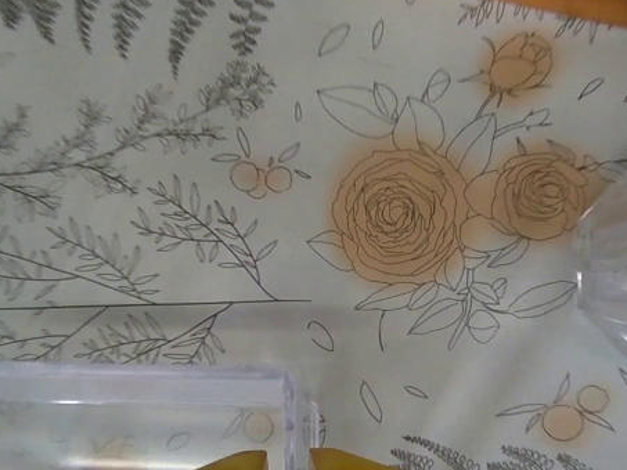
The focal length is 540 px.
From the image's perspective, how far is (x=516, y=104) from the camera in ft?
0.549

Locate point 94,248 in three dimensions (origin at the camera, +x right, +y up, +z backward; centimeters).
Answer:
(-7.0, -0.4, -16.9)

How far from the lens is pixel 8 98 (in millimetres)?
174

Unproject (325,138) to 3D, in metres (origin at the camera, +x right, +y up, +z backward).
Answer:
(0.004, 0.029, -0.169)

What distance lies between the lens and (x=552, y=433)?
0.158m

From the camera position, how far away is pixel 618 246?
148mm

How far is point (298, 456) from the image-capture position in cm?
15.3

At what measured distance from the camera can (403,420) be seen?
16.0 centimetres

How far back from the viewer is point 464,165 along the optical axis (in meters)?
0.166

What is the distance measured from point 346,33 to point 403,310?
87 millimetres

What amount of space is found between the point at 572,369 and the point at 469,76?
92 millimetres

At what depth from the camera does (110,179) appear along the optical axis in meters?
0.170

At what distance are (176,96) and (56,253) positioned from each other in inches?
2.50

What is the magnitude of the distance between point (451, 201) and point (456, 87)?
34 mm

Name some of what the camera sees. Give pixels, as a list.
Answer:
- clear plastic box [58, 437]
